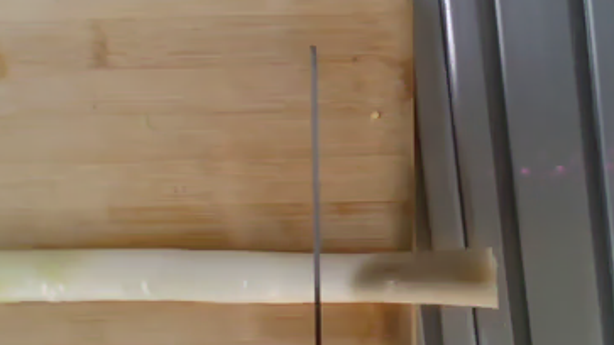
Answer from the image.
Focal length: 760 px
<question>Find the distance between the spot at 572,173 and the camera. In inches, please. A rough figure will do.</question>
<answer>Approx. 13 inches</answer>
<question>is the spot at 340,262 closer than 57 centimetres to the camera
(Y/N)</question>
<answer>Y</answer>
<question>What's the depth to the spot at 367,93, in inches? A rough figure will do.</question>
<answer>Approx. 13 inches</answer>
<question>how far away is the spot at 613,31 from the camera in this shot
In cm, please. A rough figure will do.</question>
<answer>Approx. 33 centimetres</answer>
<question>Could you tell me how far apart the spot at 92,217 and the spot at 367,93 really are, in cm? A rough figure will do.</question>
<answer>Approx. 13 centimetres</answer>
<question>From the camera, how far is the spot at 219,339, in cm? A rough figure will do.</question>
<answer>Approx. 33 centimetres</answer>
